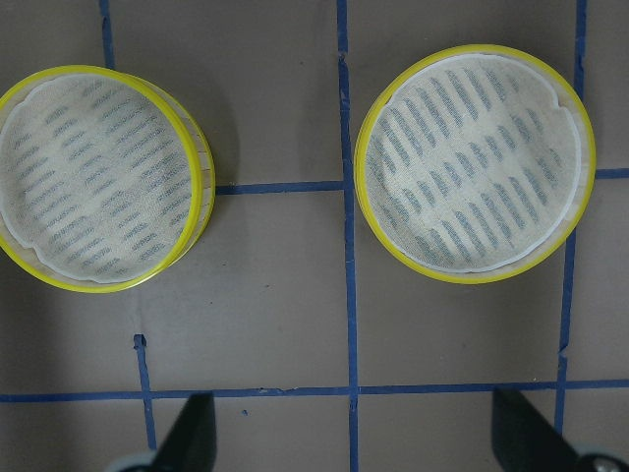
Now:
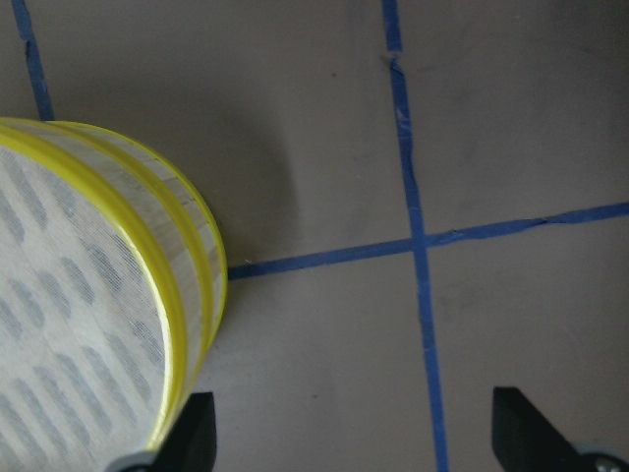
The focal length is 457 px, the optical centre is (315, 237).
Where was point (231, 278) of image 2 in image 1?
[217, 194]
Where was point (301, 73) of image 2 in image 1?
[280, 59]
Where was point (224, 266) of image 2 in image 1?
[213, 184]
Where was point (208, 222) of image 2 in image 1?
[207, 150]
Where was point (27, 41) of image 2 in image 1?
[104, 17]
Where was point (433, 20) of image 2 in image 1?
[370, 34]
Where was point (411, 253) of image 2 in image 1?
[342, 191]
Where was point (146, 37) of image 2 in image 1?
[181, 24]
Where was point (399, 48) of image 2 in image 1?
[346, 50]
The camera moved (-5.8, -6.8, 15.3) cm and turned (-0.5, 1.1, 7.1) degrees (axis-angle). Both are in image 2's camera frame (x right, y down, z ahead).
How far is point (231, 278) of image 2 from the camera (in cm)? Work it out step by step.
Match in image 1: (217, 194)
Lens distortion: small
Without the rotation = (217, 194) rotated by (0.5, -1.1, -7.1) degrees = (203, 203)
Disparity in y = 203 - 278 = -75 px
Pixels from centre = 203 - 237 = -34 px
Depth = (focal length * move down - pixels from centre * move ahead) / disparity = (457 * (-6.8) - (-34) * 15.3) / (-75) = (-3107.6 - (-520.2)) / (-75) = -2587.4 / (-75) = 34.5 cm
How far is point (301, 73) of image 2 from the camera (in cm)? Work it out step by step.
Match in image 1: (280, 59)
Lens distortion: small
Without the rotation = (280, 59) rotated by (0.5, -1.1, -7.1) degrees = (249, 60)
Disparity in x = 249 - 301 = -52 px
Pixels from centre = 249 - 315 = -66 px
Depth = (focal length * move right - pixels from centre * move ahead) / disparity = (457 * (-5.8) - (-66) * 15.3) / (-52) = (-2650.6 - (-1009.8)) / (-52) = -1640.8 / (-52) = 31.6 cm
